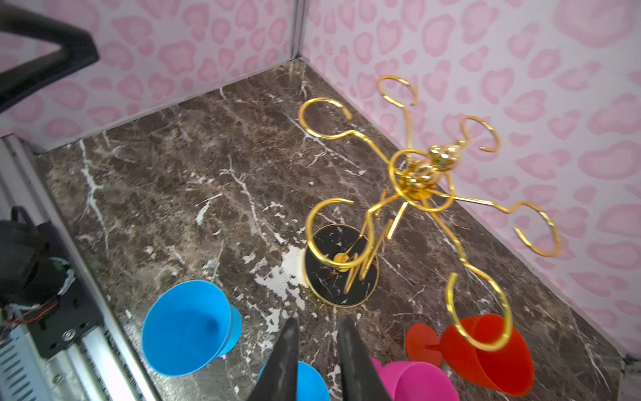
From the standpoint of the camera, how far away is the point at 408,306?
0.455 meters

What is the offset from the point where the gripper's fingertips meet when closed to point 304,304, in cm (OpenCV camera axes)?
(-2.5, 12.8, 32.3)

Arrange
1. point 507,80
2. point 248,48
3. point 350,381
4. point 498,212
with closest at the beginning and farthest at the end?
point 350,381 → point 507,80 → point 498,212 → point 248,48

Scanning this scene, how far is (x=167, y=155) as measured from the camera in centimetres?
49.7

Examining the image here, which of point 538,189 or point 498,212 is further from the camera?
point 498,212

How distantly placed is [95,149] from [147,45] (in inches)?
9.59

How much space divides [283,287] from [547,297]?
62.0cm

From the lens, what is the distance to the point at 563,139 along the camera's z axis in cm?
43.2

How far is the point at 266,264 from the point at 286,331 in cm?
36.7

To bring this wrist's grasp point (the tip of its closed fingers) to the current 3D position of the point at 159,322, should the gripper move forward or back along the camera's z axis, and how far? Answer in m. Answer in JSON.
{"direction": "forward", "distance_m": 0.154}

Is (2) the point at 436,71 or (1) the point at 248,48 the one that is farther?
(1) the point at 248,48

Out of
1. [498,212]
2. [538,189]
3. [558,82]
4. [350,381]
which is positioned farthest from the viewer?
[498,212]

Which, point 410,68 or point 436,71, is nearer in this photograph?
point 436,71

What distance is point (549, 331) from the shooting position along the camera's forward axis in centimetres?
49.3

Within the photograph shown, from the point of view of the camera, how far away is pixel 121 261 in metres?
0.389

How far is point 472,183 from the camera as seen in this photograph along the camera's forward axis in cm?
59.4

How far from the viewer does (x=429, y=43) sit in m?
0.509

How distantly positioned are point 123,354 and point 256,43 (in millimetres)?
758

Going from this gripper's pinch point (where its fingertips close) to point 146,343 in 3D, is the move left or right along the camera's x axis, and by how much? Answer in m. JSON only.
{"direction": "left", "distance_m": 0.169}

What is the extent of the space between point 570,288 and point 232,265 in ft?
2.604

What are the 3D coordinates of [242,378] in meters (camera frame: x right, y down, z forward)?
(-0.119, 0.259, 0.351)

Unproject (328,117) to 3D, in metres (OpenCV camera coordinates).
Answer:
(0.028, -0.230, 0.656)

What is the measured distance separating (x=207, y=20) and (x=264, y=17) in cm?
17.1

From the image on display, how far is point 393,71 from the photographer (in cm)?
59.7

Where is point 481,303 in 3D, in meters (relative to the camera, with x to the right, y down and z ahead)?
(0.357, 0.208, 0.490)

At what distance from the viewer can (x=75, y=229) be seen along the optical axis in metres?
0.396

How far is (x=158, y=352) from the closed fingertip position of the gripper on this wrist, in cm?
23.6
